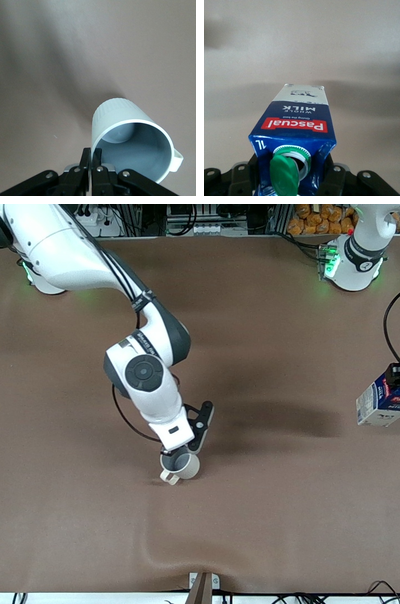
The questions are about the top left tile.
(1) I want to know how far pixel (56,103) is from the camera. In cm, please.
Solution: 26.8 cm
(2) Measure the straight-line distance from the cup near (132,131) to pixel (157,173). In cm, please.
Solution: 8.2 cm
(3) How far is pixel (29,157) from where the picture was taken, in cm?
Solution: 26.5 cm
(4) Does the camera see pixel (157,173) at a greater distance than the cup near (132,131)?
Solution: No
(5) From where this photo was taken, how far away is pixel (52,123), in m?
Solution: 0.266 m
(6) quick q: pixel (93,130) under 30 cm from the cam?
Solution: Yes
